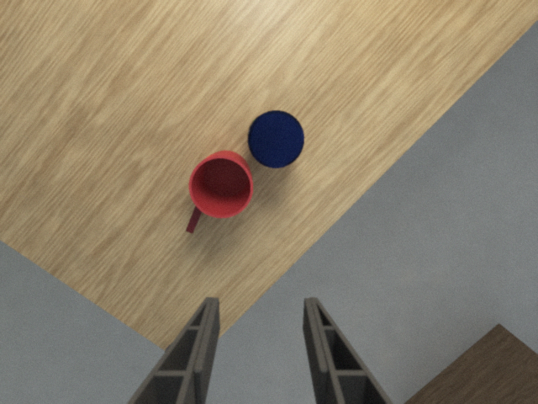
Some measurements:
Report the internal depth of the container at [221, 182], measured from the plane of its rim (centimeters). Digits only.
10.1
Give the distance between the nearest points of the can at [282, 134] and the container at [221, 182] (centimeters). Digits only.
1.7
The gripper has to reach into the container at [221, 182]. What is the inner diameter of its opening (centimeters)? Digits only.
7.9
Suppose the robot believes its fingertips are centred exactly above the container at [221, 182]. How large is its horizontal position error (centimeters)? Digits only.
4.3
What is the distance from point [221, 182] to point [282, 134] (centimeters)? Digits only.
16.1
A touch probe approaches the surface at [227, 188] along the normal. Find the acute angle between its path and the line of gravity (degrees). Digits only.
0
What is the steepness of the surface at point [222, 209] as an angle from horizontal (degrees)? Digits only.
89
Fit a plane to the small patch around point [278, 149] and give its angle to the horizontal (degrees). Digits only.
0
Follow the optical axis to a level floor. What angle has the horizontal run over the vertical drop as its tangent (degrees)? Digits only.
15
